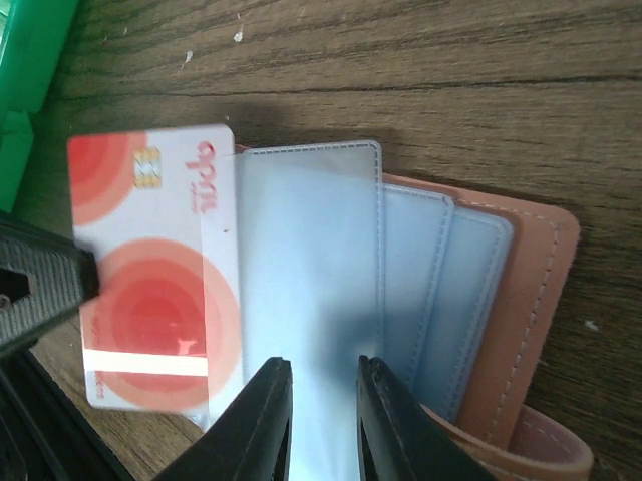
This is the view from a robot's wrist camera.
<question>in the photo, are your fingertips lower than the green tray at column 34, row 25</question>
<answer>yes</answer>
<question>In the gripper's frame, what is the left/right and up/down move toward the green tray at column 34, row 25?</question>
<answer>16.9 centimetres left, 8.9 centimetres up</answer>
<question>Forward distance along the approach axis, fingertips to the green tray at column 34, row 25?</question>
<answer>about 18.3 centimetres</answer>
